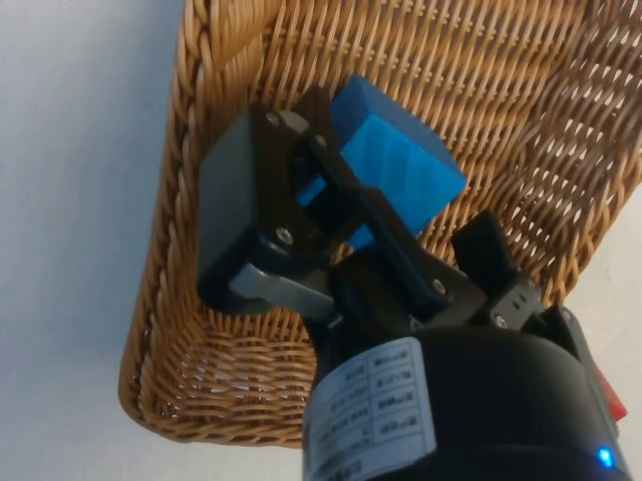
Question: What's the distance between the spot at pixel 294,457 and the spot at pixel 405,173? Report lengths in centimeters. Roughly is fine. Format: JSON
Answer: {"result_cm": 26}

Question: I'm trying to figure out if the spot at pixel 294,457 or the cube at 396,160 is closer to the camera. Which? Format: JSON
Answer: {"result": "cube at 396,160"}

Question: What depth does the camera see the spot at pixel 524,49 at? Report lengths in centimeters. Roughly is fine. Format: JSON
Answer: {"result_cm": 27}

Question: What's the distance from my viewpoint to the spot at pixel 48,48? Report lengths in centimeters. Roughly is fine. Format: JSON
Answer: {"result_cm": 26}

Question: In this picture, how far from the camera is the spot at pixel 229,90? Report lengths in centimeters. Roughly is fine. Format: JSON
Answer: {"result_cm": 23}

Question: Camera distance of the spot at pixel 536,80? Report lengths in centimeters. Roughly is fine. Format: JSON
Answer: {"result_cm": 28}

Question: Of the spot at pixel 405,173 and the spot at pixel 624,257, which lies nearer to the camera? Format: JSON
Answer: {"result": "spot at pixel 405,173"}

